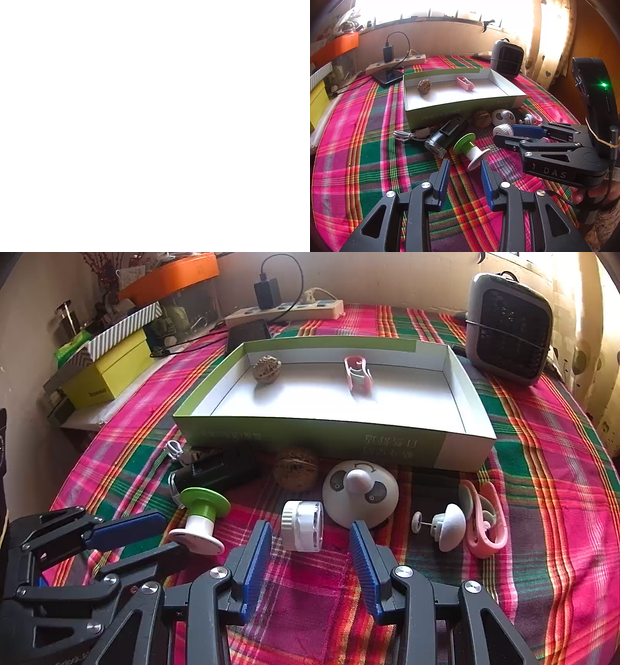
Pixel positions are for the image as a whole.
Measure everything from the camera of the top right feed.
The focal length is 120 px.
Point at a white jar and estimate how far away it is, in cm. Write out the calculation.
Location: (503, 129)
Edges: (492, 130), (512, 129)
Size in the image = √((512 − 492)² + (130 − 129)²) = 20 px
True size ≈ 2.8 cm
Distance = focal length × true size ÷ size in the image = 120 × 2.8 ÷ 20 = 16.8 cm
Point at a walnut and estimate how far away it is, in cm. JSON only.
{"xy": [424, 85], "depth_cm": 21.6}
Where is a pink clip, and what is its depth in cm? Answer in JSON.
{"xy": [465, 83], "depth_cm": 25.3}
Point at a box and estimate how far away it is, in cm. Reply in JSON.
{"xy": [465, 105], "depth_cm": 17.7}
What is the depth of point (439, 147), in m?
0.134
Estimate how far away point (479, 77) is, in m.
0.316
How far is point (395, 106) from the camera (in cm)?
19.9
